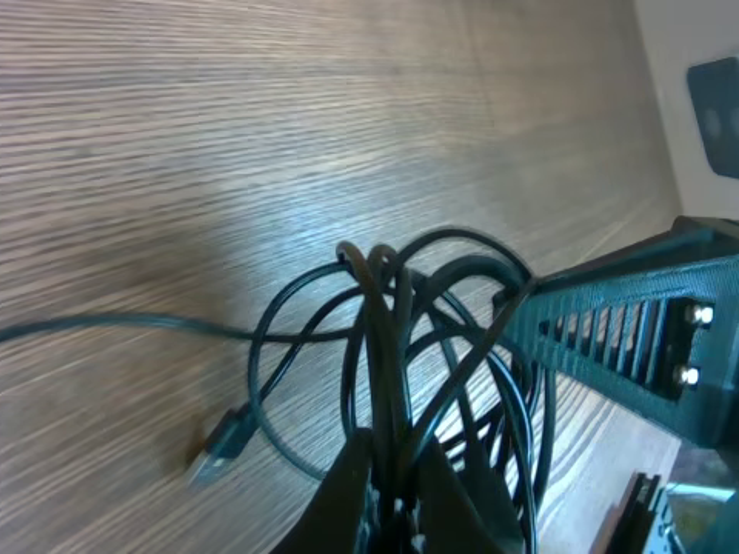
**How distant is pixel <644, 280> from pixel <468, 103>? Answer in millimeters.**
about 228 mm

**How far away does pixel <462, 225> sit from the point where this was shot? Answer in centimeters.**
about 31.1 cm

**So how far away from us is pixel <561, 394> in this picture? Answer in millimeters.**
about 373 mm

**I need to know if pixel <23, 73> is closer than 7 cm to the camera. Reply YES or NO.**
NO

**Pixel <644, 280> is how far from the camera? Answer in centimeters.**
about 14.1 cm

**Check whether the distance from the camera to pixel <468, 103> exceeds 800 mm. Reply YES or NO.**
NO

